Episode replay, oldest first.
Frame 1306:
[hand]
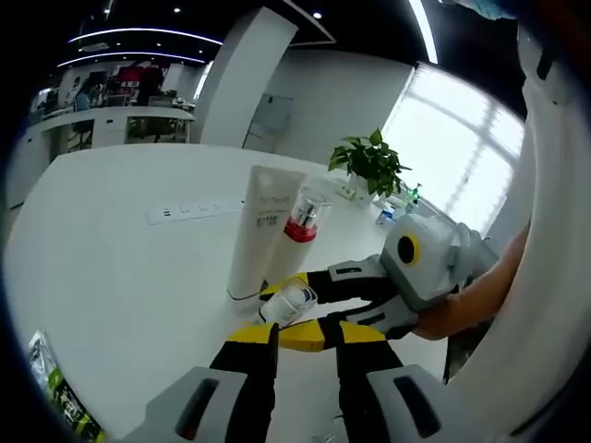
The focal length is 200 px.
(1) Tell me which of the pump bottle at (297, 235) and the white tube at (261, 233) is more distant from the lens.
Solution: The pump bottle
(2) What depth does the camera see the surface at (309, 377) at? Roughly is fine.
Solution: ~187mm
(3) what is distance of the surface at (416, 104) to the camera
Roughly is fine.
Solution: ~1741mm
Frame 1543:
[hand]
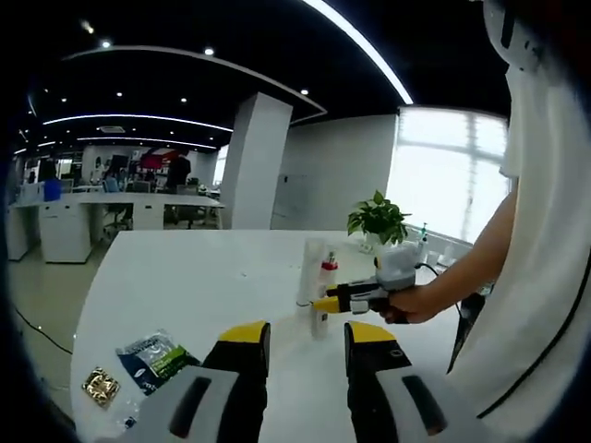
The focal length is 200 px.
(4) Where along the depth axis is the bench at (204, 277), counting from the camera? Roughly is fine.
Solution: ~497mm
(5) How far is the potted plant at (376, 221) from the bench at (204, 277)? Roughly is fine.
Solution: ~947mm
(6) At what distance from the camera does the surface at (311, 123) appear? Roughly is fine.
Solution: ~3473mm
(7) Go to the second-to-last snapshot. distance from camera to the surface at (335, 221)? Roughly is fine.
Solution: ~610mm
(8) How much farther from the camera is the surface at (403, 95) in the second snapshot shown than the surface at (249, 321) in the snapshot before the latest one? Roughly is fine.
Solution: 1505mm
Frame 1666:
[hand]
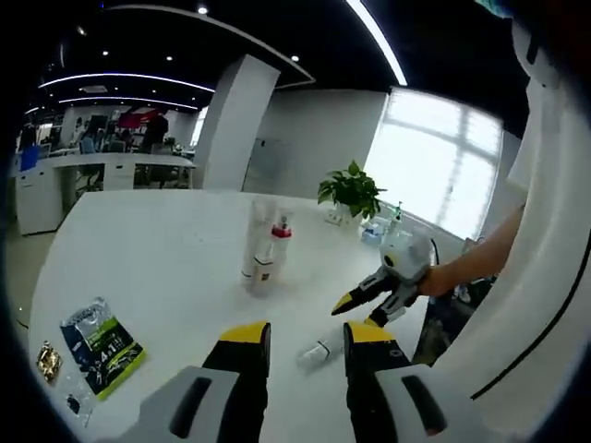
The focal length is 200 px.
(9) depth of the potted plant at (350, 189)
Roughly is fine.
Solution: ~1038mm
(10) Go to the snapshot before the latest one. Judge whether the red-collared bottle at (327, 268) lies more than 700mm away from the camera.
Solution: No
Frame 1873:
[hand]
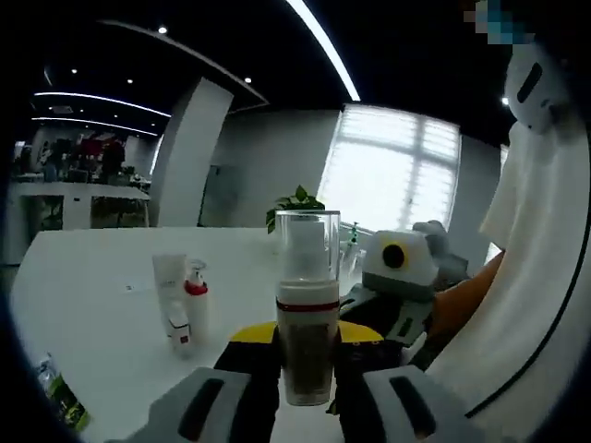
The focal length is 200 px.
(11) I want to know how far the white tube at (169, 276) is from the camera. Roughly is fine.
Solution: ~247mm
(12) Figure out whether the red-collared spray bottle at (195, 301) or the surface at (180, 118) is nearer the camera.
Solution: The red-collared spray bottle at (195, 301)
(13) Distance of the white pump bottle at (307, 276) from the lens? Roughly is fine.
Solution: ~85mm
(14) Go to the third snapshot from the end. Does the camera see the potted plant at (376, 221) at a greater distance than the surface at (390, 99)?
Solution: No
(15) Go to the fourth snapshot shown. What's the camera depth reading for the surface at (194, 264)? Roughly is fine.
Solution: ~292mm
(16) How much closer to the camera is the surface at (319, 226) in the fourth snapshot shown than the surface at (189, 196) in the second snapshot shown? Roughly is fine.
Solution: 2826mm
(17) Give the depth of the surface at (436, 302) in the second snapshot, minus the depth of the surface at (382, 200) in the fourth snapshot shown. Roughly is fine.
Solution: -2028mm
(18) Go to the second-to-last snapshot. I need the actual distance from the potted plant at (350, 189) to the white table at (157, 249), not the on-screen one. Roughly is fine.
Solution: ~946mm
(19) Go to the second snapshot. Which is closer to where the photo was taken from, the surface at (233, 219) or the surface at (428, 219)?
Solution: The surface at (428, 219)
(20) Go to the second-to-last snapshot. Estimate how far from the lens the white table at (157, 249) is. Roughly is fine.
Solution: ~370mm
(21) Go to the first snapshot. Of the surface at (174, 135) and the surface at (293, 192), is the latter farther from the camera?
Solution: No
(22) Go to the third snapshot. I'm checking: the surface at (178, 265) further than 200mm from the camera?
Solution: Yes
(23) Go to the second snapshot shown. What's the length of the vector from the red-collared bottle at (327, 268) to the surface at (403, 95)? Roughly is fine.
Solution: ~2505mm
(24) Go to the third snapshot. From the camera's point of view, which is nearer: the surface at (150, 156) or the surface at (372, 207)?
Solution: The surface at (372, 207)
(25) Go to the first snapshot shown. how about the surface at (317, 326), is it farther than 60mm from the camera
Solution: Yes
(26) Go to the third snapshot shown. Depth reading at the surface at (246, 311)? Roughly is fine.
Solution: ~315mm
